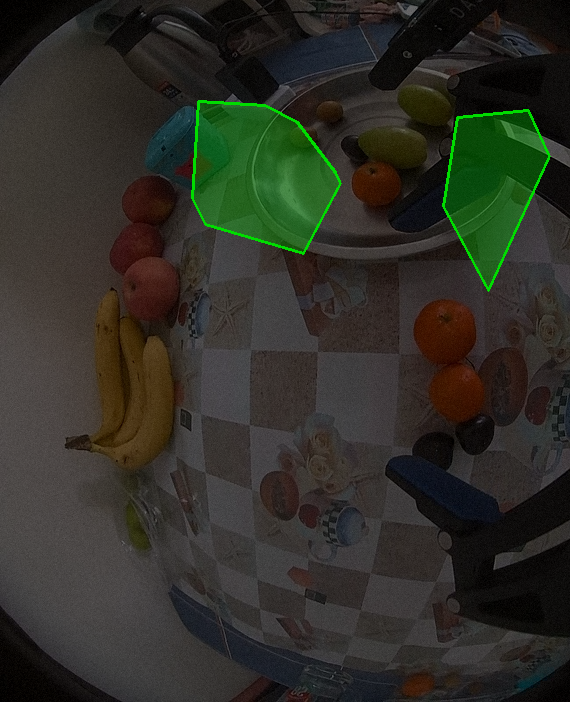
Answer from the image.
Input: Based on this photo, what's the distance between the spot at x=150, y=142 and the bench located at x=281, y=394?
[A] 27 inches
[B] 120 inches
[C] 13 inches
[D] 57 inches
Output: [C]
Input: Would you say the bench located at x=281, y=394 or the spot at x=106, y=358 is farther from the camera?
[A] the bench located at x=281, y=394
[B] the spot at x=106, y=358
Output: [B]
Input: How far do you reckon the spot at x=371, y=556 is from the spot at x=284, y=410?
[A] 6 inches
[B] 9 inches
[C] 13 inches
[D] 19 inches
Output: [A]
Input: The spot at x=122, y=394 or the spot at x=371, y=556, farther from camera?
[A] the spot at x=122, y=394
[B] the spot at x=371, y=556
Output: [A]
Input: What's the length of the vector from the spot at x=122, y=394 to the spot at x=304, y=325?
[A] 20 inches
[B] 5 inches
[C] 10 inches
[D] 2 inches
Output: [C]
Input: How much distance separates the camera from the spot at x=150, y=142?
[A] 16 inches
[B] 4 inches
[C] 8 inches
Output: [C]
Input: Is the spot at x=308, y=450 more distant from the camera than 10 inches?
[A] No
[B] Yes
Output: [A]
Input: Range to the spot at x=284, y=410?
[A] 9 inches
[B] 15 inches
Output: [A]
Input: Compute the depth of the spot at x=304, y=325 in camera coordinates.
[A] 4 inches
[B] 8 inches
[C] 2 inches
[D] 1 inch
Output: [B]
